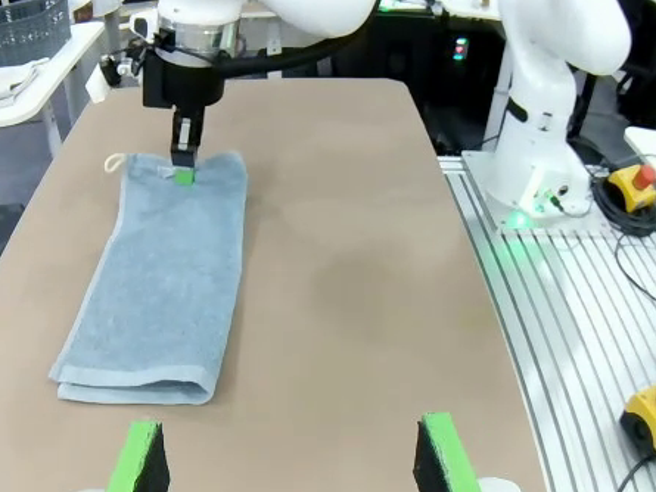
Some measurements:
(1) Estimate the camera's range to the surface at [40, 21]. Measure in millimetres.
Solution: 1054 millimetres
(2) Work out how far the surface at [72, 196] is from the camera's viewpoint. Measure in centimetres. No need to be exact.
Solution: 70 centimetres
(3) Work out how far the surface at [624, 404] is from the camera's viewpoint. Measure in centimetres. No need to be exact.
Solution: 64 centimetres
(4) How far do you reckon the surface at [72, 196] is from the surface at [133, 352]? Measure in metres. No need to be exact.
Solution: 0.31 metres
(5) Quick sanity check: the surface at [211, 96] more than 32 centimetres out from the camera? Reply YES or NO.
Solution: YES
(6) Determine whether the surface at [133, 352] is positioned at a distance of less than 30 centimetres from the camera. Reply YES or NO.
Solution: NO
